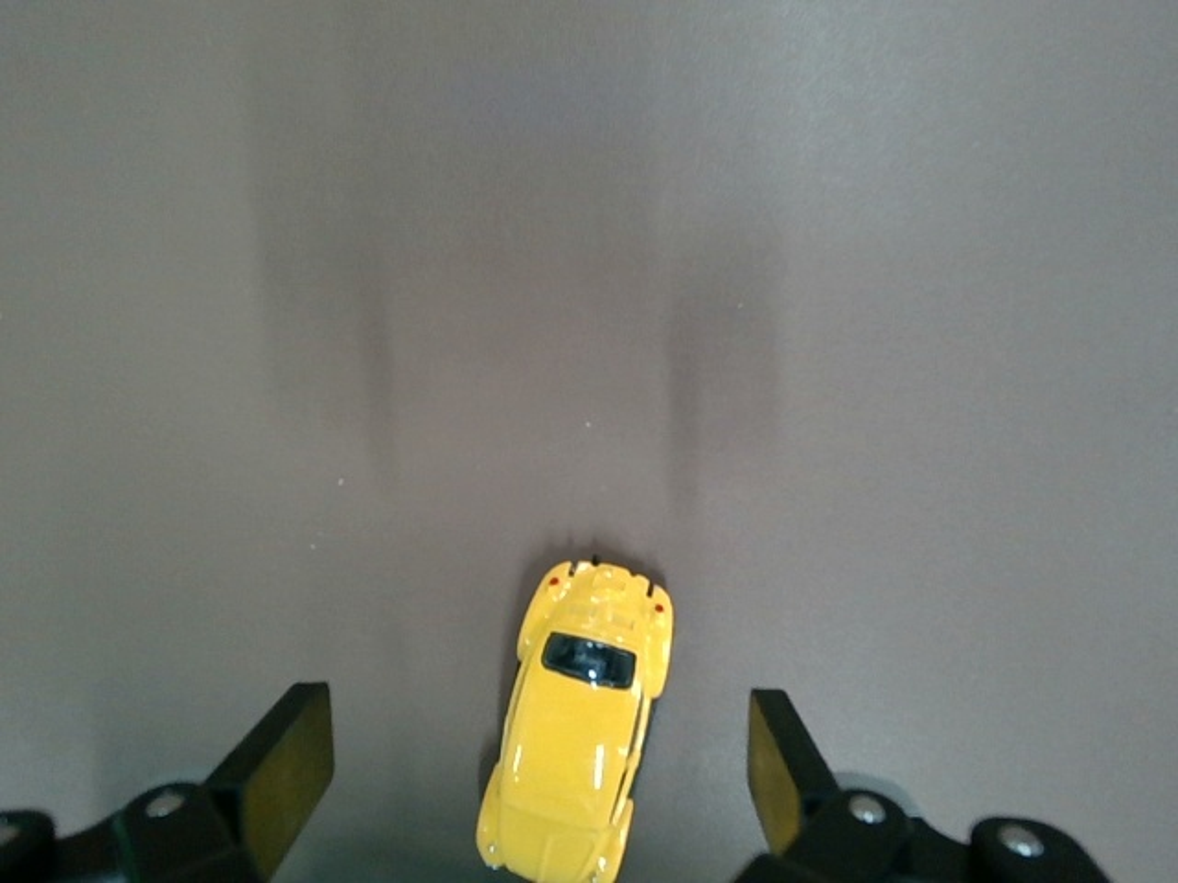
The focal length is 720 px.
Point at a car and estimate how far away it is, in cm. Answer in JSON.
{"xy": [575, 723], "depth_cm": 20.3}
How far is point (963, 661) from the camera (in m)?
0.22
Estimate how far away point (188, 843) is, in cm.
9.7
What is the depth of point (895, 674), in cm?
22.3
